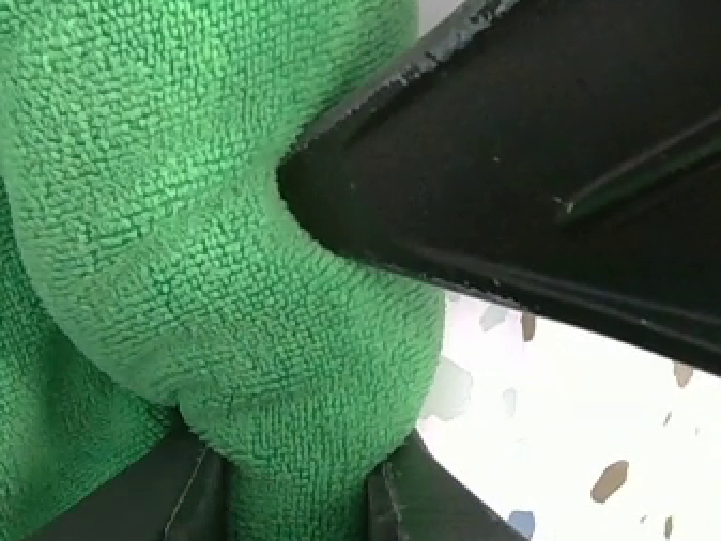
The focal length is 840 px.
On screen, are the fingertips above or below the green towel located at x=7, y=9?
below

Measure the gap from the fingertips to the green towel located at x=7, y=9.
8.5 cm

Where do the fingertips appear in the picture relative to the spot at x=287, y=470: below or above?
above

